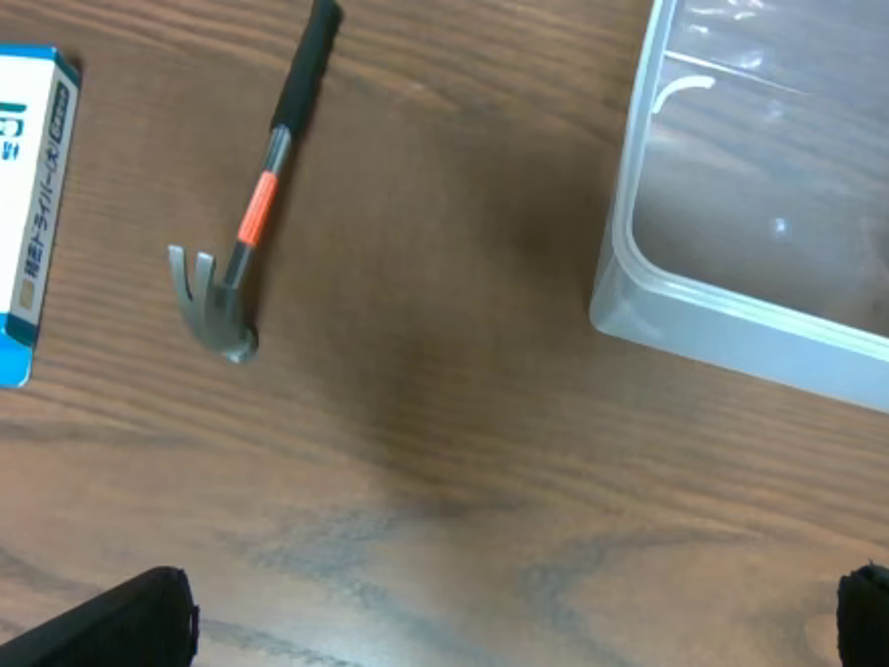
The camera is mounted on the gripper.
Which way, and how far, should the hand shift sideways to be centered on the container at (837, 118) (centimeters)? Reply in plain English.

Roughly 17.2 centimetres right.

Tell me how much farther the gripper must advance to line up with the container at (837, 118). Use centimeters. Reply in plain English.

It's 30.5 centimetres.

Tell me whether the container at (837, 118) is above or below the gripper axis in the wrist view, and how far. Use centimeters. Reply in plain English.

That's 3.6 centimetres up, gripper frame.

